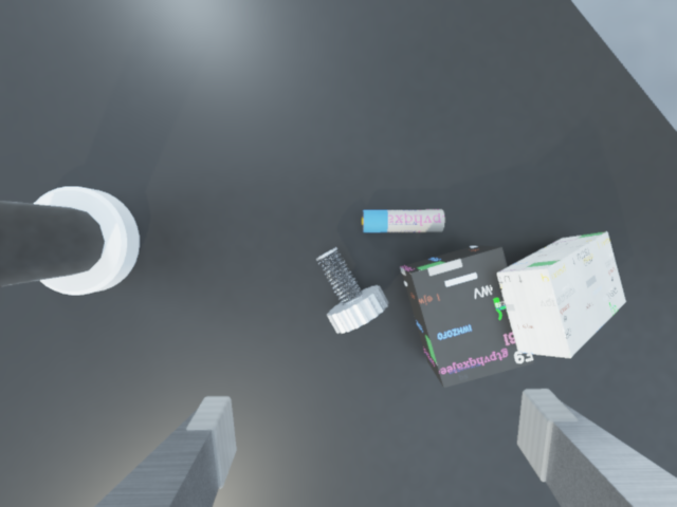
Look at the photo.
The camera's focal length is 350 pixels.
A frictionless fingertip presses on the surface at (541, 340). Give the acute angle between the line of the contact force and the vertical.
54°.
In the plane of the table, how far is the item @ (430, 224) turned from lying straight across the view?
0°.
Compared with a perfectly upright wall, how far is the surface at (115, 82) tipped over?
90°.
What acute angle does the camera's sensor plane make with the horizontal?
3°.
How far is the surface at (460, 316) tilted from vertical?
90°.
